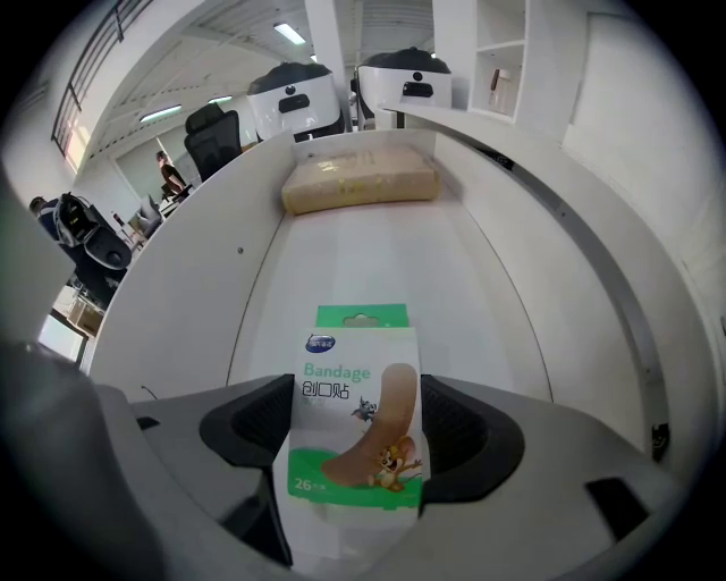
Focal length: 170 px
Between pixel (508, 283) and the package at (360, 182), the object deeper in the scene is the package at (360, 182).
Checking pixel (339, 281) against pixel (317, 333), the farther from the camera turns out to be pixel (339, 281).
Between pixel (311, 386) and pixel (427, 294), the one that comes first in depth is pixel (311, 386).
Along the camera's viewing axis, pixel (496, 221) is one hundred fifty-five millimetres out.
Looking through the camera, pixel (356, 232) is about two hundred six millimetres away.
